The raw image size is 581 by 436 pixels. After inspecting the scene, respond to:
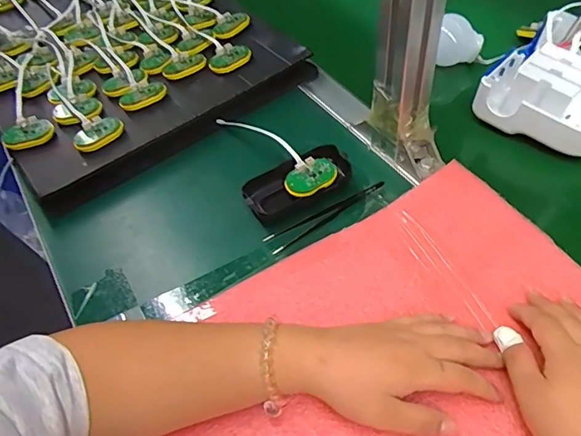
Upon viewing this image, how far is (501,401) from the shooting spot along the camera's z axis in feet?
1.156

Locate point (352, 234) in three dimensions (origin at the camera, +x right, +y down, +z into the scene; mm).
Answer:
(59, 16, 457)

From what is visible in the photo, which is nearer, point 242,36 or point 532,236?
point 532,236

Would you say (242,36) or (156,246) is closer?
(156,246)

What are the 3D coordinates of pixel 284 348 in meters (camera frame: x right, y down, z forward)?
(-0.004, 0.089, 0.331)

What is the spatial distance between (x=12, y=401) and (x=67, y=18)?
0.592 metres

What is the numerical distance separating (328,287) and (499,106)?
302mm

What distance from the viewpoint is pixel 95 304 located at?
17.60 inches

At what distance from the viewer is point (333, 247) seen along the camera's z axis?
0.448 m

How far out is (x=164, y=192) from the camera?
20.51 inches

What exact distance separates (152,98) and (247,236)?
8.82 inches

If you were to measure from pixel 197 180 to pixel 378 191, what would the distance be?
19.1cm

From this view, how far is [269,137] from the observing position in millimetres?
526

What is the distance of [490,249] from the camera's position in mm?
434

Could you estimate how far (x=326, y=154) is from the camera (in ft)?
1.677

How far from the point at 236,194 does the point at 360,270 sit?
15.0 cm

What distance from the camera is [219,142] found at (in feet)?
1.825

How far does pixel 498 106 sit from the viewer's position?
54.7cm

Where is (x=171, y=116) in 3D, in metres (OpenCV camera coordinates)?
(-0.139, -0.119, 0.566)

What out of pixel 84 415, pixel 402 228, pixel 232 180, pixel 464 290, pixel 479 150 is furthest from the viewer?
pixel 479 150

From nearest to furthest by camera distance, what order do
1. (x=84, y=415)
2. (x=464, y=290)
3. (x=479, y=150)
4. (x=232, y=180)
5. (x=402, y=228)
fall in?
(x=84, y=415), (x=464, y=290), (x=402, y=228), (x=232, y=180), (x=479, y=150)

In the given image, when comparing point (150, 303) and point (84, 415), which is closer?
point (84, 415)

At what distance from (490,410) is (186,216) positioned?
0.319 m
